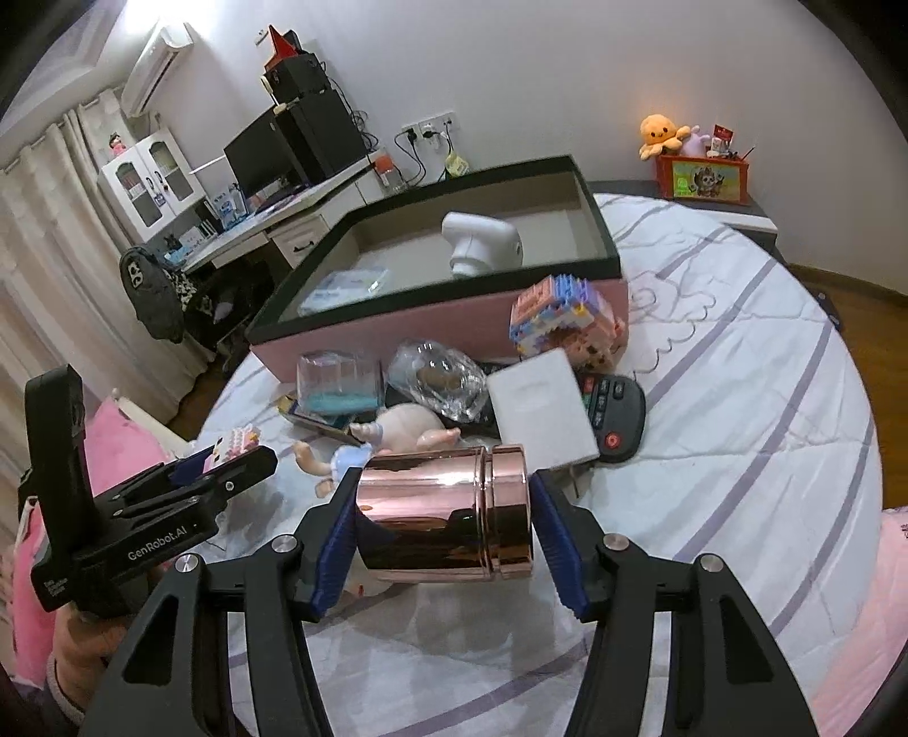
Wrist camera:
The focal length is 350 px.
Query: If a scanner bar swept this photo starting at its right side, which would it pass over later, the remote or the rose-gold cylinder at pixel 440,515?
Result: the rose-gold cylinder
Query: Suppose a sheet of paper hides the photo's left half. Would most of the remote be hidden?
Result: no
